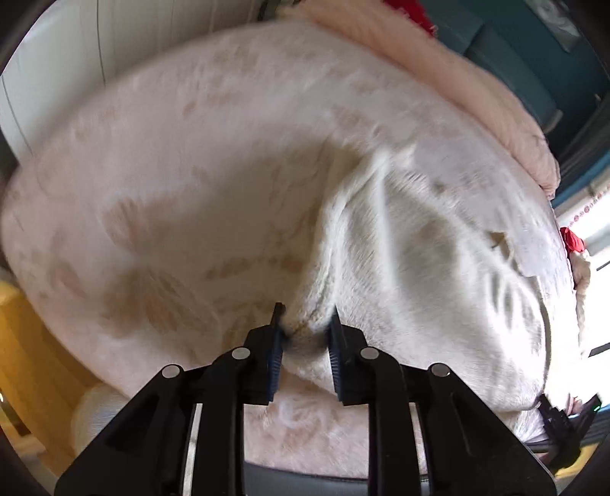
**How far is the peach duvet at (477,95) from where the picture was taken? In centimeters, please. No need to be exact.**
approximately 57 cm

**How far is the pink butterfly-print bedspread at (172,183) from where the picture was taken? In centimeters, please. No need to be exact.**
approximately 17 cm

**How far is the fuzzy cream sweater at (412,267) from where the picture was taken? In centimeters, please. No need to be exact.**
approximately 18 cm

